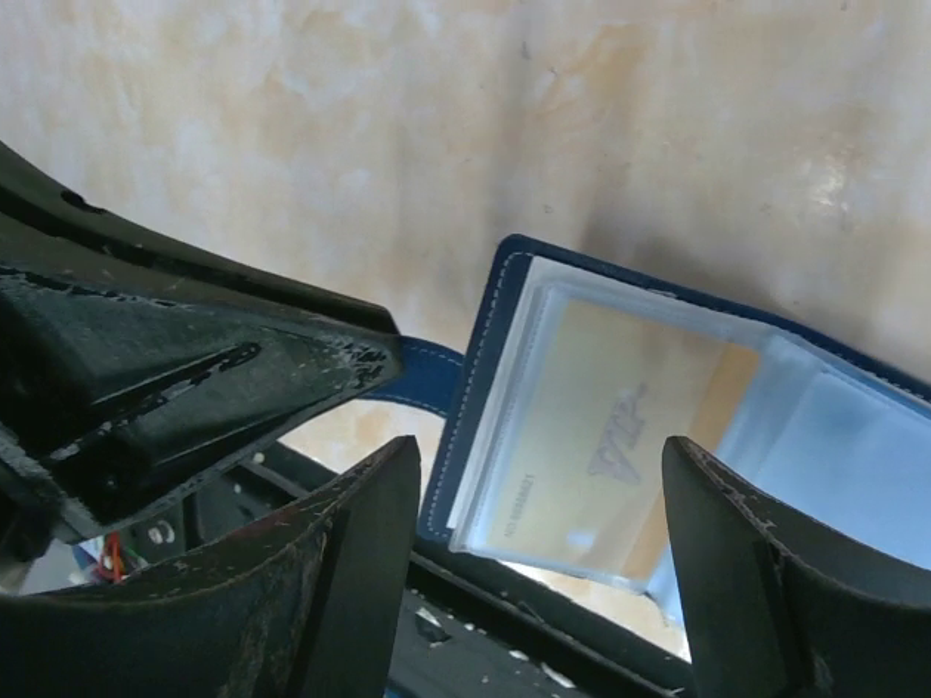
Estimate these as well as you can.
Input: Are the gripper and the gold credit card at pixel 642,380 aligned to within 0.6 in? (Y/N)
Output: N.
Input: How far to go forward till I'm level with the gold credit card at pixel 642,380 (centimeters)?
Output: 2.2
